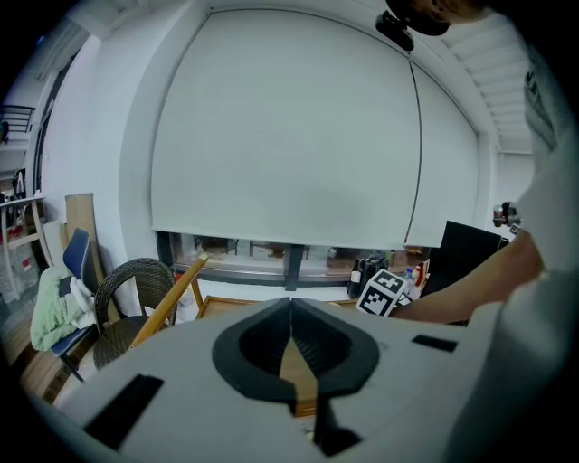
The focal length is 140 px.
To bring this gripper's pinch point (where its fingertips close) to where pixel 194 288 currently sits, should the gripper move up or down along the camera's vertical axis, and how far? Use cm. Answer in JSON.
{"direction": "down", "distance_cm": 11.3}

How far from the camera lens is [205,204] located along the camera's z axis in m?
0.648

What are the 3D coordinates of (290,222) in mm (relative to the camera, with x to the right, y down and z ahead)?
(7, -45, 727)

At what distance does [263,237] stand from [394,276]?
0.611 m

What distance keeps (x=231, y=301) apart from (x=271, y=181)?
55.8cm

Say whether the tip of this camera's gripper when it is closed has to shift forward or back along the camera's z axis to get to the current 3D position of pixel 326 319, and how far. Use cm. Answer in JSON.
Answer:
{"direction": "back", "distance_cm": 3.9}

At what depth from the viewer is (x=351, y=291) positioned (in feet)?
2.838

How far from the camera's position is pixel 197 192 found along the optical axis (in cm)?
62.6

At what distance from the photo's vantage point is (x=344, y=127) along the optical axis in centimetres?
62.6

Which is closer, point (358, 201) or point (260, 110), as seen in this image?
point (260, 110)

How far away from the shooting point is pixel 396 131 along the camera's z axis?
0.653m

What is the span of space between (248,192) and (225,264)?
0.666m

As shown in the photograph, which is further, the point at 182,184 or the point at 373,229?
the point at 373,229

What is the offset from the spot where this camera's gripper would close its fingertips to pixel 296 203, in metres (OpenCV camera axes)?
(0.027, -0.202, 0.594)

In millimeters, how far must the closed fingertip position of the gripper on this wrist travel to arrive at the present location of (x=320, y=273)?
1054

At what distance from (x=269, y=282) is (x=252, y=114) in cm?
102.8

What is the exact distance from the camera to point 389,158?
69.8 centimetres

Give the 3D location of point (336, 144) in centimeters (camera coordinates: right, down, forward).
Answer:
(25.7, -47.4, 64.7)

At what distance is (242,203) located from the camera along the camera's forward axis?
0.670 meters

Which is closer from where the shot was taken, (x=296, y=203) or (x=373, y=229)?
(x=296, y=203)

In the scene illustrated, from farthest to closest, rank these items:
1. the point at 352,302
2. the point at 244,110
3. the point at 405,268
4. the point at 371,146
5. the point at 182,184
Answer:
1. the point at 405,268
2. the point at 371,146
3. the point at 182,184
4. the point at 244,110
5. the point at 352,302

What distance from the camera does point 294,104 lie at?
1.858 feet

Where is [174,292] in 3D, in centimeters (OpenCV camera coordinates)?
(-25.0, 13.3, 23.0)

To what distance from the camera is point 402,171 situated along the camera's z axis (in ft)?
2.392

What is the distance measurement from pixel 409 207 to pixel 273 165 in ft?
3.222

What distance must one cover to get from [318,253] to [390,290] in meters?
1.072

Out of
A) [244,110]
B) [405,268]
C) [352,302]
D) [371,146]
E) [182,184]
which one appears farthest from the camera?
[405,268]
